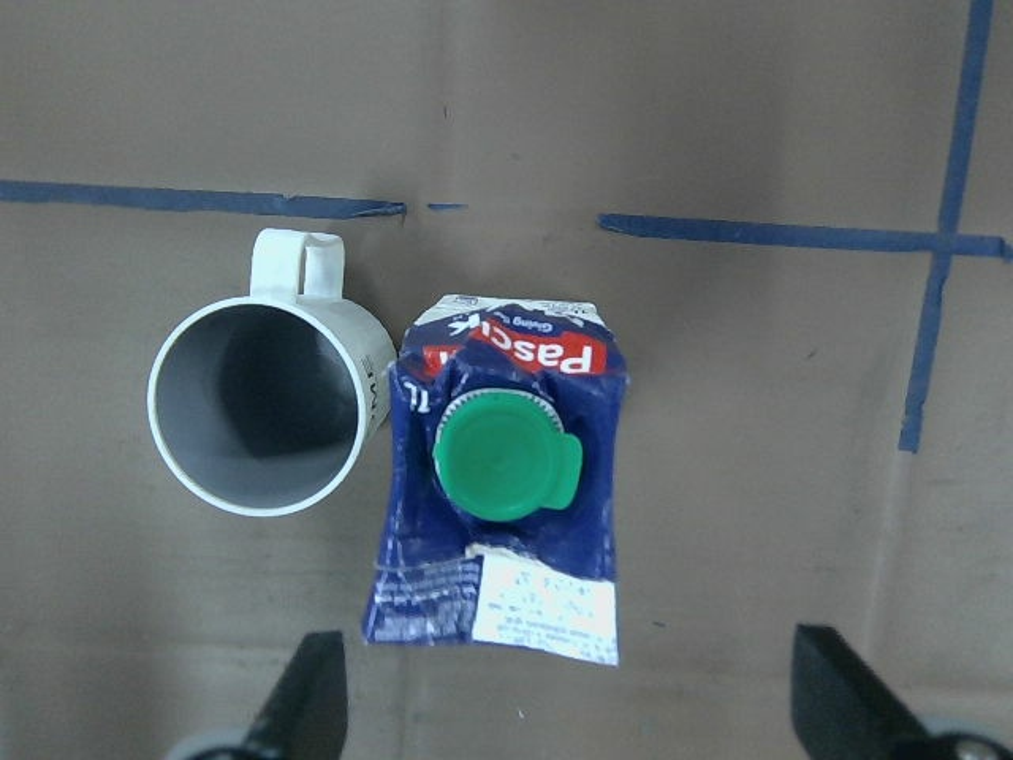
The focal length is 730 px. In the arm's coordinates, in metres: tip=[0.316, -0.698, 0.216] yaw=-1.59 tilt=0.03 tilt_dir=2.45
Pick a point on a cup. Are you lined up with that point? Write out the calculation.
Cup: pixel (269, 410)
Going straight down, the gripper lands at: (561, 609)
Error right in the picture ≈ -0.132 m
Error up in the picture ≈ 0.021 m
Picture right, in the arm's axes = (cos(yaw), sin(yaw)) = (cos(-1.59), sin(-1.59)) = (-0.019, -1.000)
Picture up, in the arm's axes = (-sin(yaw), cos(yaw)) = (1.000, -0.019)
Move = error right × picture right + error up × picture up = -0.132 × (-0.019, -1.000) + 0.021 × (1.000, -0.019) = (0.024, 0.132) m
New position = tip + move = (0.316, -0.698) + (0.024, 0.132) = (0.340, -0.566) m
Distance to move = √(0.024² + 0.132²) = 0.134 m
Lined up (within 0.02 m)? 0.134 ≥ 0.02, so no
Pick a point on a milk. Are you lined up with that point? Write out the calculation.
Milk: pixel (507, 523)
Going straight down, the gripper lands at: (561, 609)
Error right in the picture ≈ -0.012 m
Error up in the picture ≈ 0.020 m
Picture right, in the arm's axes = (cos(yaw), sin(yaw)) = (cos(-1.59), sin(-1.59)) = (-0.019, -1.000)
Picture up, in the arm's axes = (-sin(yaw), cos(yaw)) = (1.000, -0.019)
Move = error right × picture right + error up × picture up = -0.012 × (-0.019, -1.000) + 0.020 × (1.000, -0.019) = (0.020, 0.012) m
New position = tip + move = (0.316, -0.698) + (0.020, 0.012) = (0.336, -0.686) m
Distance to move = √(0.020² + 0.012²) = 0.023 m
Lined up (within 0.02 m)? 0.023 ≥ 0.02, so no
